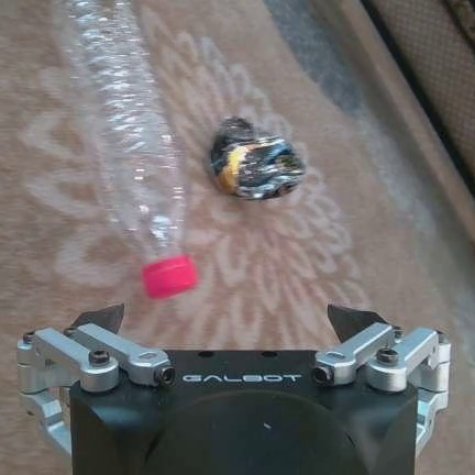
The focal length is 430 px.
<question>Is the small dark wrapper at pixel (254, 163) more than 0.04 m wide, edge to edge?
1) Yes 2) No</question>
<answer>1)</answer>
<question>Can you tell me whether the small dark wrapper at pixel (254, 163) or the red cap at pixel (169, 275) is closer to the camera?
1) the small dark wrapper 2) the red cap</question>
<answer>2)</answer>
